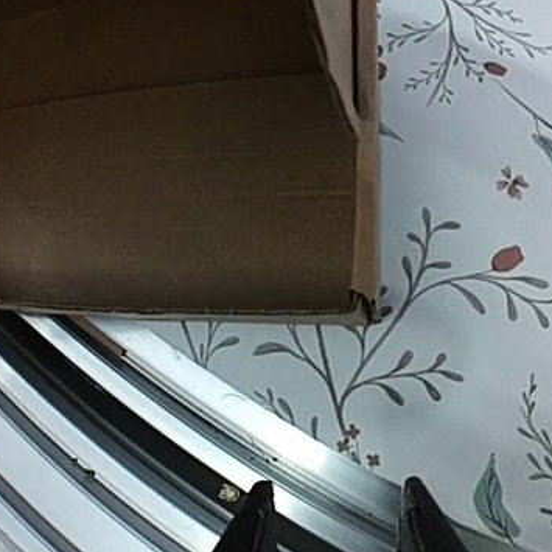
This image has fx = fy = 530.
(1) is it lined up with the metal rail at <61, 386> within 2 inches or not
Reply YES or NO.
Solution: NO.
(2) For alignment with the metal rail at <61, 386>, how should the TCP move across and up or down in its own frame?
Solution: Left: 3.8 inches / down: 1.4 inches.
